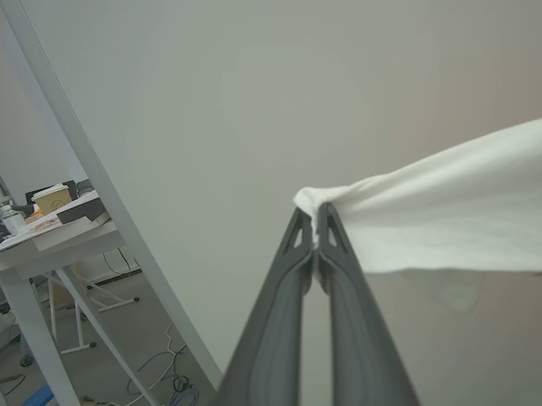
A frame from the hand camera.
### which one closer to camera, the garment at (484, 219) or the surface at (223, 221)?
Out of the garment at (484, 219) and the surface at (223, 221), closest to the camera is the garment at (484, 219).

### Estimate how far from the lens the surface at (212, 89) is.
The surface at (212, 89) has a depth from the camera of 27.7 cm.

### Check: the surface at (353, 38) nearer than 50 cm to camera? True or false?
true

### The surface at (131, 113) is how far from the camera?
The surface at (131, 113) lies at roughly 27.1 cm from the camera.

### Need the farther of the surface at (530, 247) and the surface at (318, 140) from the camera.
Of the two, the surface at (530, 247) and the surface at (318, 140), the farther is the surface at (318, 140).

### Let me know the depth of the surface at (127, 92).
Seen from the camera, the surface at (127, 92) lies at a depth of 27.4 cm.

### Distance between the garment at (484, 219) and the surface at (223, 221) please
The distance separating the garment at (484, 219) and the surface at (223, 221) is roughly 27.8 cm.

